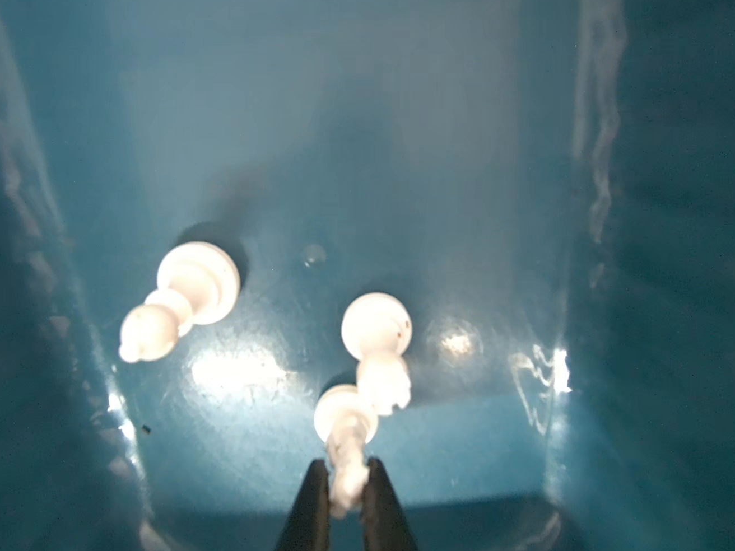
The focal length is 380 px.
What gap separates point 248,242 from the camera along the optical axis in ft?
0.304

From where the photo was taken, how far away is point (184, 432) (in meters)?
0.111

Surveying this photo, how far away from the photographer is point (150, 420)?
4.28 inches

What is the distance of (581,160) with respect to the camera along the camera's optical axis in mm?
90

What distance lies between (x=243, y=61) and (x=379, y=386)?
71mm

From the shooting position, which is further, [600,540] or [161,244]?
[600,540]

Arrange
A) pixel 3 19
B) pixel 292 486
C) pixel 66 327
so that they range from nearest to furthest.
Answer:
pixel 3 19, pixel 66 327, pixel 292 486

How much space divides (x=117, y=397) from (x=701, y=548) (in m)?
0.143

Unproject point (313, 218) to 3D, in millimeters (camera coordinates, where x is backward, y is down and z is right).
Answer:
(-92, -13, -14)

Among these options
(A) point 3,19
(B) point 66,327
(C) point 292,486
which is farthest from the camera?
(C) point 292,486

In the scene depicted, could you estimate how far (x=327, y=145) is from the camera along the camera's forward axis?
86 millimetres

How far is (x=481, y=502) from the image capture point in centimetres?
12.4

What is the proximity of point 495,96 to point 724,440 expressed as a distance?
76mm

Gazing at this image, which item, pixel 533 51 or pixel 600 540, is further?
pixel 600 540

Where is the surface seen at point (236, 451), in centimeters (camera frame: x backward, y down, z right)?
(-11.4, 5.0, -4.0)

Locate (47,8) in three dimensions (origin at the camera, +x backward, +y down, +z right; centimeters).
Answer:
(-7.4, -5.3, -6.8)

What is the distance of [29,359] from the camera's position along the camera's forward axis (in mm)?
87

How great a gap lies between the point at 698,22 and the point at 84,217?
13.1 cm

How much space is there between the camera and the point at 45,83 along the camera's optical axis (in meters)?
0.078

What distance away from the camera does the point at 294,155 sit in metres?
0.087

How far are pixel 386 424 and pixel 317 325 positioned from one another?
3.6 centimetres

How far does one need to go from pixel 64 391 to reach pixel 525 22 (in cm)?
14.0
